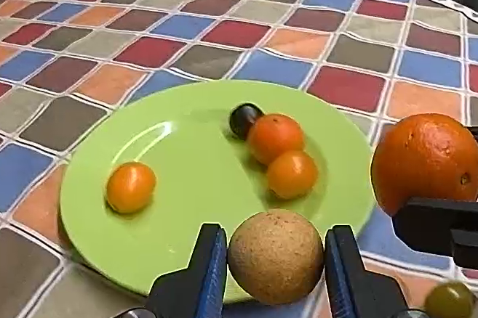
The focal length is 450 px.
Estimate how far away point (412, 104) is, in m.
0.399
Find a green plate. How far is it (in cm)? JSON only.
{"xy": [177, 131], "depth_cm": 35.7}
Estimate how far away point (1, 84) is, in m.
0.448
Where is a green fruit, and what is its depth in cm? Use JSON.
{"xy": [452, 301], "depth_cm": 20.9}
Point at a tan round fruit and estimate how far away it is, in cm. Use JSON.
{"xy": [273, 252], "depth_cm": 11.6}
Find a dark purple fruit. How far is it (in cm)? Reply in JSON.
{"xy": [245, 114], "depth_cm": 34.4}
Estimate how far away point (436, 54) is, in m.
0.483
